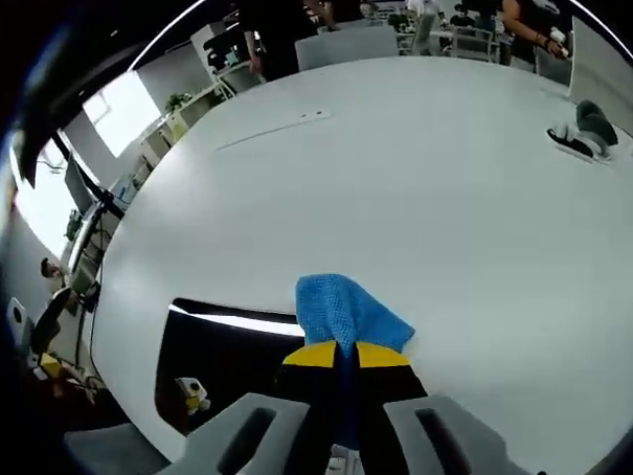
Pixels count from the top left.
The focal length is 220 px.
| the spot at pixel x=450, y=159 distance from lens (millimeters) | 225 |
| farther item, the spot at pixel x=171, y=116 vs the spot at pixel x=200, y=396 | spot at pixel x=171, y=116 |
| the spot at pixel x=196, y=80 distance to camera (millimeters) | 3621 |
| farther of the spot at pixel x=480, y=231 and the spot at pixel x=385, y=129 | spot at pixel x=385, y=129 |
| the spot at pixel x=359, y=76 z distance from camera (millimeters) | 532 |
